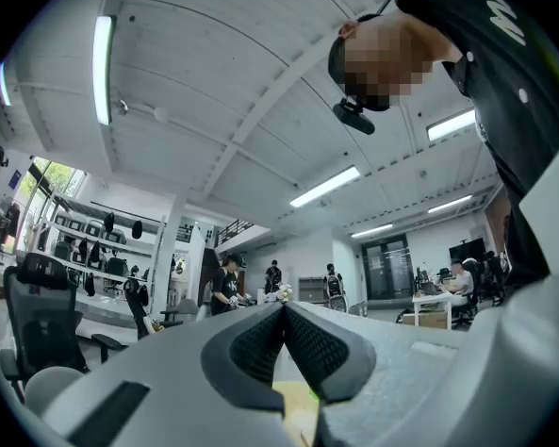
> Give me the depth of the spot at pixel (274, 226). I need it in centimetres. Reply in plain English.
In this image, the depth of the spot at pixel (274, 226) is roughly 400.2 centimetres.
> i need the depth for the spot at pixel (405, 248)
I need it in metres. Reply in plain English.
The spot at pixel (405, 248) appears at a camera distance of 4.267 metres.
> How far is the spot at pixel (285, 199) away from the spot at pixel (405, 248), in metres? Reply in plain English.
distance from the spot at pixel (285, 199) to the spot at pixel (405, 248) is roughly 5.004 metres
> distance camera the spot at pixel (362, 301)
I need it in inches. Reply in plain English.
In this image, the depth of the spot at pixel (362, 301) is roughly 185.7 inches.
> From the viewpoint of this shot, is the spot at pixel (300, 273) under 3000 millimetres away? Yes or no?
No
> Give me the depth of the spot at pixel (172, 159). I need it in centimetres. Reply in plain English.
The camera is separated from the spot at pixel (172, 159) by 199.9 centimetres.
